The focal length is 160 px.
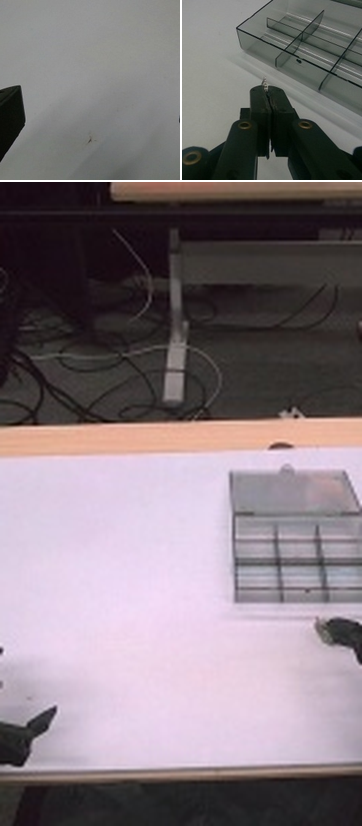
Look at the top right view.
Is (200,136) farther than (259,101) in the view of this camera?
Yes

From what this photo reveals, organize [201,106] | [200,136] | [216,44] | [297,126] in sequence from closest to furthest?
[297,126] → [200,136] → [201,106] → [216,44]

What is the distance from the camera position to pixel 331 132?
0.575 feet

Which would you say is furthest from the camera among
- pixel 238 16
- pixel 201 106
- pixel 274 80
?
pixel 238 16

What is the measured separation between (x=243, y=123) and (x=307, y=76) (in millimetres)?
135

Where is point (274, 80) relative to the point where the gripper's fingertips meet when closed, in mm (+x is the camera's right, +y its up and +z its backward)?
(8, 18, -99)

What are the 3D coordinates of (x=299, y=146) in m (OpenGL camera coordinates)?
(0.010, -0.022, -0.065)

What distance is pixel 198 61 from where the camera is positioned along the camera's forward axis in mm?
233

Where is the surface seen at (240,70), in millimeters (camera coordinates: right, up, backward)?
(-43, 26, -222)

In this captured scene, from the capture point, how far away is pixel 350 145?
169mm

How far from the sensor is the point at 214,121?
0.592ft

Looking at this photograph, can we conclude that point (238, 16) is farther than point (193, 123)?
Yes

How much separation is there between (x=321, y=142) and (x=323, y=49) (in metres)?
0.196

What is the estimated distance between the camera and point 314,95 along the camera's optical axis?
199 millimetres

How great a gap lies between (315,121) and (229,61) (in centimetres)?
14.1

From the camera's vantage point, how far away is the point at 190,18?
0.972 ft

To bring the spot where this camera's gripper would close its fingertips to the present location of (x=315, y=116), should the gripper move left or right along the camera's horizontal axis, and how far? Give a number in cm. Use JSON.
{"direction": "right", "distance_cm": 5.2}

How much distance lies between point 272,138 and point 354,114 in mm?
136

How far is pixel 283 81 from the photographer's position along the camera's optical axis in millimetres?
211

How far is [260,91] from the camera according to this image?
4.11 inches

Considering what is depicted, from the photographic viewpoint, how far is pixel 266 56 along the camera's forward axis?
213mm

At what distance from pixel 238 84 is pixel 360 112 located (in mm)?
144

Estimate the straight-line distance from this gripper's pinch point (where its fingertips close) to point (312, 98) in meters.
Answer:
0.100

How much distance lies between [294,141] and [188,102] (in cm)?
16.9

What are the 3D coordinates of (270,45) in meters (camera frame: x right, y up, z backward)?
(-0.002, 0.050, -0.185)

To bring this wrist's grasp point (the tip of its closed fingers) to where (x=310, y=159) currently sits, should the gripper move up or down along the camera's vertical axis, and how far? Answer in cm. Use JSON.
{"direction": "down", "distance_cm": 1.7}

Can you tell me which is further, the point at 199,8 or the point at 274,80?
the point at 199,8
